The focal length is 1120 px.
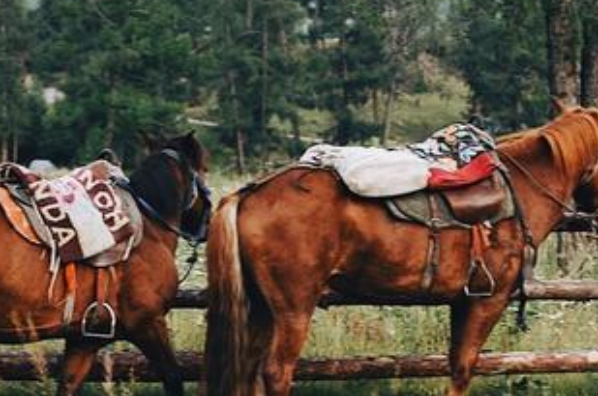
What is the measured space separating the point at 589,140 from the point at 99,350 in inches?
134

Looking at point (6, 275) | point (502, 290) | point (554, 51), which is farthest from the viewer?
point (554, 51)

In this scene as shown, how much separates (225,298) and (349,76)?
50.6 metres

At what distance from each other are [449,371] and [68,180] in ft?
8.67

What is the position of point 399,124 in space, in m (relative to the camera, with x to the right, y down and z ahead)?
(5.55, -4.07, 62.84)

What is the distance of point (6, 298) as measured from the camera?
19.4ft

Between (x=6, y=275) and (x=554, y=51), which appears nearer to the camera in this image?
(x=6, y=275)

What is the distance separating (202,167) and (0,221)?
1506 millimetres

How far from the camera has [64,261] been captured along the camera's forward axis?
239 inches

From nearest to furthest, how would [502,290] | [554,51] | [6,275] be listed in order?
[6,275] < [502,290] < [554,51]

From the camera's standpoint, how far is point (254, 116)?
180 feet

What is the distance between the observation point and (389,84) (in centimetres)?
5626

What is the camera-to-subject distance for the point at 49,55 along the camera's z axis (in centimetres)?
5316

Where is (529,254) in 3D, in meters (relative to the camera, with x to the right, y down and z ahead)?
(1.42, 0.35, 7.06)

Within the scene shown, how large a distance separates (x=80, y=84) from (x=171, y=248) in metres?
43.5

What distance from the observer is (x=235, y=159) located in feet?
177

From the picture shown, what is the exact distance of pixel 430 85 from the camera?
186 feet

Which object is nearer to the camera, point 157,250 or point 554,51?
point 157,250

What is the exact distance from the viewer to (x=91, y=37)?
5046cm

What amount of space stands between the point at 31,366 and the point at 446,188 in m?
2.88

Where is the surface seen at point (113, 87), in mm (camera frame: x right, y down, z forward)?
(-8126, -4828, 48732)

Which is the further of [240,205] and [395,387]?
[395,387]

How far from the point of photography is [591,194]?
7.55m
